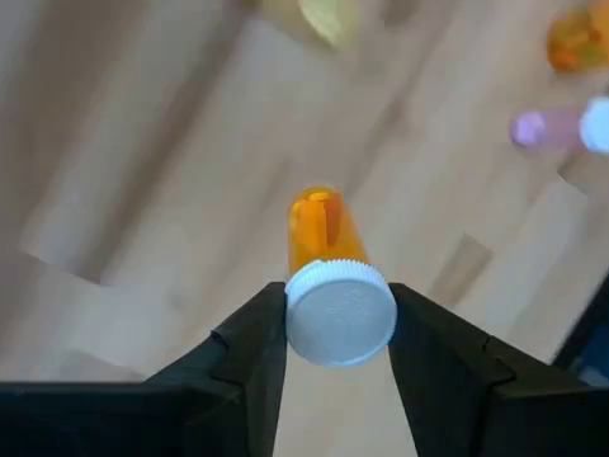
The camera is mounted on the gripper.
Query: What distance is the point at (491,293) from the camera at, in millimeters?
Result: Approximately 295 mm.
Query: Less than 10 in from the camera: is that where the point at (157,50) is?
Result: yes
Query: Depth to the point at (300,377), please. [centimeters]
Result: Roughly 27.2 cm from the viewpoint.
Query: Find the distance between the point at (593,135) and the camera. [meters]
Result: It's roughly 0.215 m from the lens.
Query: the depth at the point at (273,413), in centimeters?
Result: I'd estimate 8.4 cm.
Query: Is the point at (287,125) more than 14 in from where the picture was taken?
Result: no
